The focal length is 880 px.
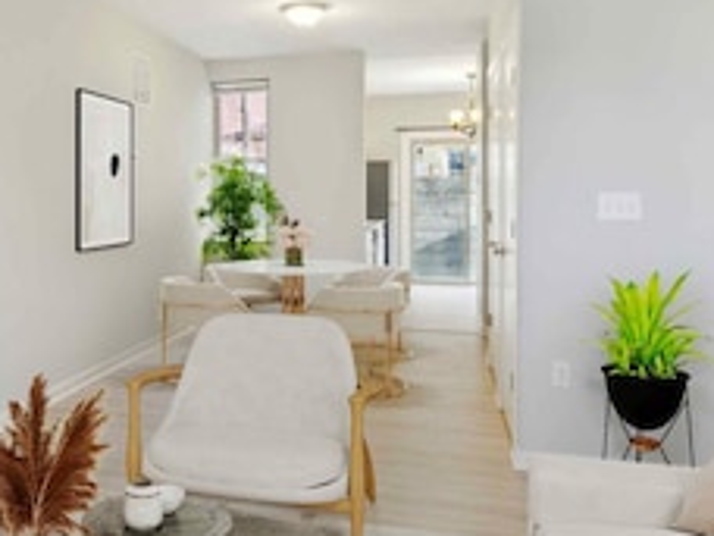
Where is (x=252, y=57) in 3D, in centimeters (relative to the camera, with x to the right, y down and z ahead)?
(-99, -194, 788)

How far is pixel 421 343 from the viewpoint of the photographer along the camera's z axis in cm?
767

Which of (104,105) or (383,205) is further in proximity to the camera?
(383,205)

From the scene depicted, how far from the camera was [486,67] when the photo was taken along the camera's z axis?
22.6 ft

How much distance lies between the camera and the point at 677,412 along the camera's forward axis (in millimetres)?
4038

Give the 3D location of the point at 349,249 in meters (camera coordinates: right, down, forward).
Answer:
(-0.13, -0.20, 8.10)

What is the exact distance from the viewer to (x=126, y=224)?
6.10 metres

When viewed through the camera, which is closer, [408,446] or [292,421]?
[292,421]

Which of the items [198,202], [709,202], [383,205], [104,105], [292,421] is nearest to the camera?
[292,421]

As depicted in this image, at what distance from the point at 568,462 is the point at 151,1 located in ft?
13.9

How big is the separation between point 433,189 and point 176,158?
508 centimetres

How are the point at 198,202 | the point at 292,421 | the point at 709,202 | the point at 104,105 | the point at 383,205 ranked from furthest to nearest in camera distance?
the point at 383,205 > the point at 198,202 > the point at 104,105 > the point at 709,202 > the point at 292,421

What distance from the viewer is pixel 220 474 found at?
3000 mm

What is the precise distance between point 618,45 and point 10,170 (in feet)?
9.94

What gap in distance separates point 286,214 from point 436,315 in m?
2.13

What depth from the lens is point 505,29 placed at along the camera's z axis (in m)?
5.26

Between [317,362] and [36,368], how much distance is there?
2.16 meters

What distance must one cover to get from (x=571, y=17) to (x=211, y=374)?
2.30 meters

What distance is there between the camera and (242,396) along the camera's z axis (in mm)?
3456

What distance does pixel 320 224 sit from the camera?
26.4 feet

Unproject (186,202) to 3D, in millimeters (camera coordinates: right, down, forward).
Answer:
(-1505, -581, 7447)

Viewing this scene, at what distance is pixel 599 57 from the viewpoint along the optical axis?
4.18 metres

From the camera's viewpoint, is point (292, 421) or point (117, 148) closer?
point (292, 421)
